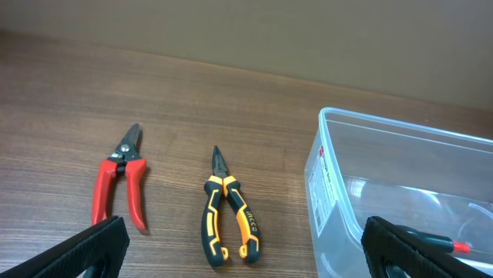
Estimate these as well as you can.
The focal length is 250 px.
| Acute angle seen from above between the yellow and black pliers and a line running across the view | 74° |
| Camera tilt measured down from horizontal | 38° |
